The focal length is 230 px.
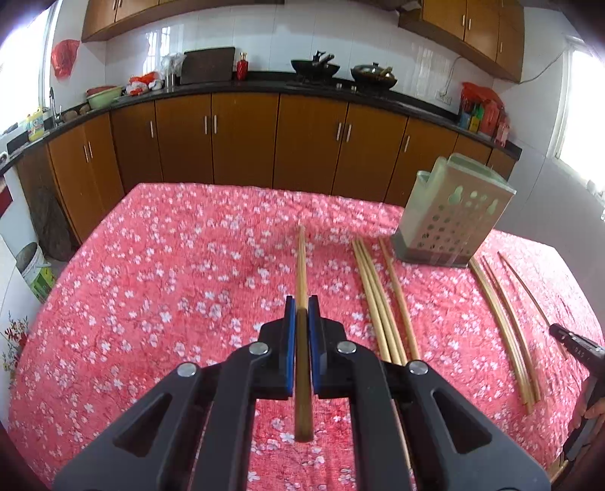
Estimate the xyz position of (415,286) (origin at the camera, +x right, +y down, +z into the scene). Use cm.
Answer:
(13.9, 4.9, 25.9)

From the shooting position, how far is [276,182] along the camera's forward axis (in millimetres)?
1433

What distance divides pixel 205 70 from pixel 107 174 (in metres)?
1.041

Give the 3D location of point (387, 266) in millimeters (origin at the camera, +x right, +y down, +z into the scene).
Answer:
(107, 25, 279)

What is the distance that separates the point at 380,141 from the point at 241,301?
1.359 meters

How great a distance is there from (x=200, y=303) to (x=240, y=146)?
1.258 meters

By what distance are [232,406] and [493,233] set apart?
59.3cm

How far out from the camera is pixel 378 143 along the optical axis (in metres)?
1.267

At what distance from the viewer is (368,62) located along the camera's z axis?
1331 mm

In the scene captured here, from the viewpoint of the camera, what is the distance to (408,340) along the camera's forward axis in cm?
20.1

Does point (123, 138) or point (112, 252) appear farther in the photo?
point (123, 138)

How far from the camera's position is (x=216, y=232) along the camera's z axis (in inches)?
11.28

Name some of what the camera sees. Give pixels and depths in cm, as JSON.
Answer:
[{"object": "red floral tablecloth", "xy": [170, 287], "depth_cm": 21.2}]

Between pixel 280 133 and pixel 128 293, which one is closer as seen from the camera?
pixel 128 293

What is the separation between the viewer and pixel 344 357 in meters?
0.073

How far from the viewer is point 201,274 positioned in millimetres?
233

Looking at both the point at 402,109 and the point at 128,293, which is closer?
the point at 128,293

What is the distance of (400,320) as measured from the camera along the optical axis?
0.220 m
